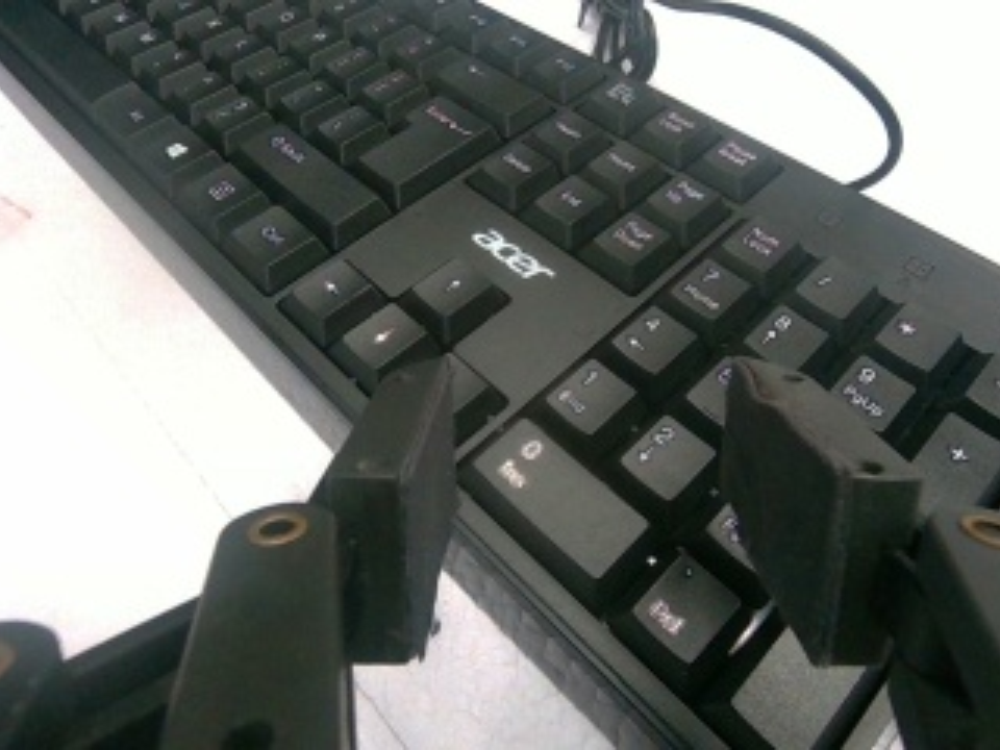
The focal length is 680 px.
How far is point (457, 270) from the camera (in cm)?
15.3
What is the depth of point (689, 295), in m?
0.146
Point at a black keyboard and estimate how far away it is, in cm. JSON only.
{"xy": [435, 195], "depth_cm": 17.2}
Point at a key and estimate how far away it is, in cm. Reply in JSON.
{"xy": [582, 532], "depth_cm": 11.6}
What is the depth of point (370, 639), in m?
0.074
